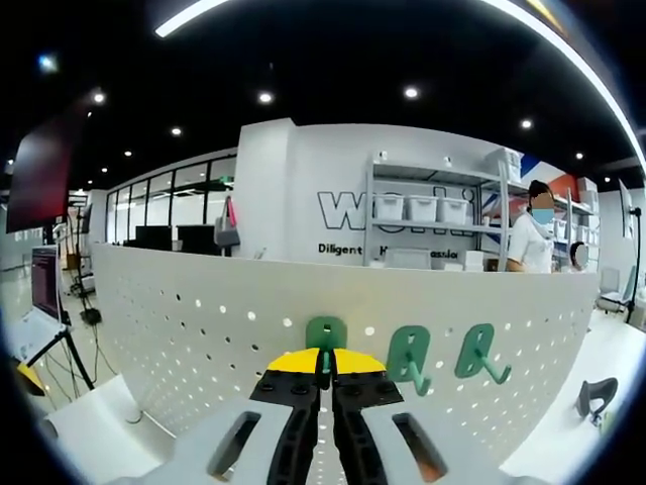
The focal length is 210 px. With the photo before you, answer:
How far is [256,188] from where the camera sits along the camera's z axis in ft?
7.864

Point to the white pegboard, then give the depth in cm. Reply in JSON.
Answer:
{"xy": [182, 333], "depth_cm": 15.1}

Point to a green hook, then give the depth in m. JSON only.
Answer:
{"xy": [325, 334], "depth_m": 0.122}

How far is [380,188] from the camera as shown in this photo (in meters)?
2.420

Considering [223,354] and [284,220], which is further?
[284,220]

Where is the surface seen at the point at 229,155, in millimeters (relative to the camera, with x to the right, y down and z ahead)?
(-1694, -1668, 3205)

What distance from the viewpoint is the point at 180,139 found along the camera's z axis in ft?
9.788

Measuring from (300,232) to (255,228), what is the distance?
1.797ft

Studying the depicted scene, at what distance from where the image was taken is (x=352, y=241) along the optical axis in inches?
99.37

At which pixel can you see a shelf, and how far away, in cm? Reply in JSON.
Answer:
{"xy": [436, 225], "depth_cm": 179.7}

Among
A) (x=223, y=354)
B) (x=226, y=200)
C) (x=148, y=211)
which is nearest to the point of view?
(x=223, y=354)

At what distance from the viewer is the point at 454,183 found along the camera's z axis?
7.145 feet

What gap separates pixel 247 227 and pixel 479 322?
101.55 inches

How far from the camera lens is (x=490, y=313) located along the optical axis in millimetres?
105

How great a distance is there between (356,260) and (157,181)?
15.290ft

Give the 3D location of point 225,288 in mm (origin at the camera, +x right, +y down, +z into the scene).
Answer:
(-70, 27, 135)

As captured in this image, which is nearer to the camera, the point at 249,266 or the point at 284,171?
the point at 249,266

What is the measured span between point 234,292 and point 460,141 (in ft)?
10.419

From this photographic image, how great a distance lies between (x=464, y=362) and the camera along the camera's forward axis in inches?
4.32

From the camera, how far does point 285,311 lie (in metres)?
0.128

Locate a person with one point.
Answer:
(530, 243)
